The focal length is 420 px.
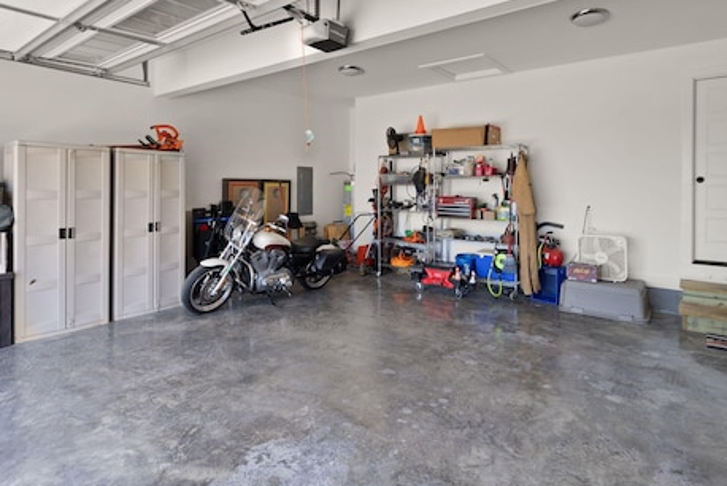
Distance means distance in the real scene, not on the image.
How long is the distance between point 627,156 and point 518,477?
3.96 metres

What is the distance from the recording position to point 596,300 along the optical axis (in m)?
4.43

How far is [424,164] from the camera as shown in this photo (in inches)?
241

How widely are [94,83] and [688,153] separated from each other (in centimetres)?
653

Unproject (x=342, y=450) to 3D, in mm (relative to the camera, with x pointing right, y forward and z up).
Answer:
(-103, 2261, -1061)

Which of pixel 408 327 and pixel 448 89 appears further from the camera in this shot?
pixel 448 89

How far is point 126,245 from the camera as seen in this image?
4.53m

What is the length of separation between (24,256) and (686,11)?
6.09 m

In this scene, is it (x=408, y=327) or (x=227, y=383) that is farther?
(x=408, y=327)

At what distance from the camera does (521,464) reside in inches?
83.2

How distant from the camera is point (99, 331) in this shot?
4240 millimetres

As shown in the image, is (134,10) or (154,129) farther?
(154,129)

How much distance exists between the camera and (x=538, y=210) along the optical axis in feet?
17.1

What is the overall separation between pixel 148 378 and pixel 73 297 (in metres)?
1.72

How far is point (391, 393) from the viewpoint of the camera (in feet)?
9.40

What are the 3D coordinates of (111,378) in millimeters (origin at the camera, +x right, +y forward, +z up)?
(-1796, 3180, -961)

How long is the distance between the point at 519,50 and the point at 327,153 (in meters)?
4.13

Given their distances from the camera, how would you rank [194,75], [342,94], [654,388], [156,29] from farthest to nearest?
[342,94] → [194,75] → [156,29] → [654,388]

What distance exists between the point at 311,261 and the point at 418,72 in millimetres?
2766

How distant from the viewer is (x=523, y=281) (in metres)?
4.93

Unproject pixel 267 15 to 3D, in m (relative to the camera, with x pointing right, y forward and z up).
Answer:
(-0.76, 3.28, 1.83)

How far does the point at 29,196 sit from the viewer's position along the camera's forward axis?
3.89 m

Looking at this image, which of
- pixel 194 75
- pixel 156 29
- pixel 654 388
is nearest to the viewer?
pixel 654 388
